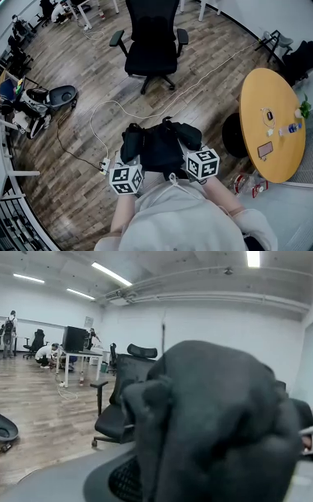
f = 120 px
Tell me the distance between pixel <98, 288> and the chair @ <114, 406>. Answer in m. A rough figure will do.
Approximately 5.9 meters.

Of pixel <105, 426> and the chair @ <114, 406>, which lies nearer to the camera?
Pixel <105, 426>.

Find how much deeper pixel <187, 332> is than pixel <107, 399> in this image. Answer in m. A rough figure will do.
Approximately 1.1 meters.

